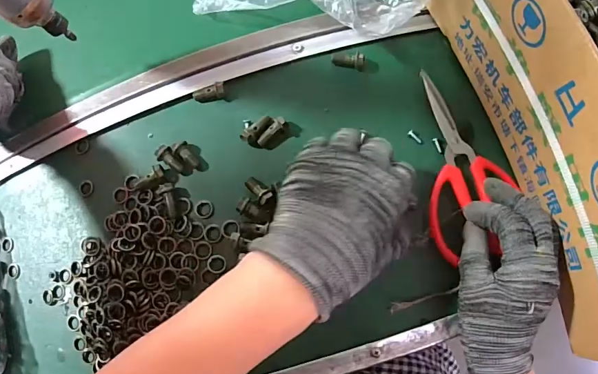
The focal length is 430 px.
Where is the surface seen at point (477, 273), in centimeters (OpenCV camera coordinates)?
(12.9, 5.8, 28.2)

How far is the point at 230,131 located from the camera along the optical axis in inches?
14.32

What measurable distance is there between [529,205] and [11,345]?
1.520ft

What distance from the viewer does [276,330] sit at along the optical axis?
23.8 cm

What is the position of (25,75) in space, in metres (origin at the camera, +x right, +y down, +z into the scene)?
(-0.301, -0.141, 0.398)

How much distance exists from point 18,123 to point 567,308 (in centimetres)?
54.7

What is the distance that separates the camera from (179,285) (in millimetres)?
321

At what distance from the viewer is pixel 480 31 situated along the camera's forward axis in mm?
300

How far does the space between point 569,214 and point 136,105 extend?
36.6 centimetres

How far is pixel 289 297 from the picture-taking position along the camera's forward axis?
0.24m

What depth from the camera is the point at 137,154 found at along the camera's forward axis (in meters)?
0.36

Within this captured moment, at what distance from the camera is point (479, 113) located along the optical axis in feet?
1.19

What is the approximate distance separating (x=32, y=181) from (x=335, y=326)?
32.0cm

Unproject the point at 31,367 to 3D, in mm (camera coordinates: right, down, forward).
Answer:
(-249, 157, 310)

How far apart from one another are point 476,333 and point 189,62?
0.33 meters

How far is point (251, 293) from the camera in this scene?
0.24 meters

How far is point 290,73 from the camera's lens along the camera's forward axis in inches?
14.66

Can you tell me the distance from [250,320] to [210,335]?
0.03 metres
